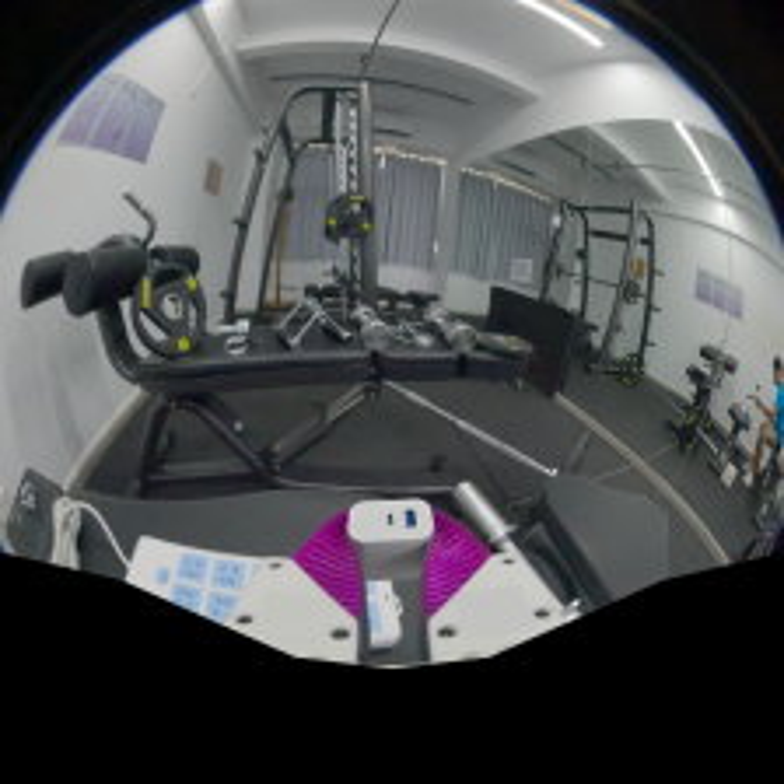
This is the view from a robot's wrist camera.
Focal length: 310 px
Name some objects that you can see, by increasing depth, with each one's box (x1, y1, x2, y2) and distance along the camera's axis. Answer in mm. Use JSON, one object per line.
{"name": "white blue printed box", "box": [126, 536, 262, 623], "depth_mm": 215}
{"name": "black weight plate", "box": [133, 266, 206, 357], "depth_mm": 505}
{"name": "silver dumbbell", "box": [350, 304, 396, 350], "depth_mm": 753}
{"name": "silver dumbbell", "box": [424, 304, 476, 354], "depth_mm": 796}
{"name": "black weight plate", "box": [326, 192, 374, 242], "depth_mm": 1682}
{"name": "black weight plate", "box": [623, 280, 640, 304], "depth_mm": 2545}
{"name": "black weight plate", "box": [620, 354, 644, 388], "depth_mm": 2730}
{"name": "gray curtain", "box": [284, 150, 441, 270], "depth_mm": 3695}
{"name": "gray curtain", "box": [452, 172, 553, 287], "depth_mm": 4117}

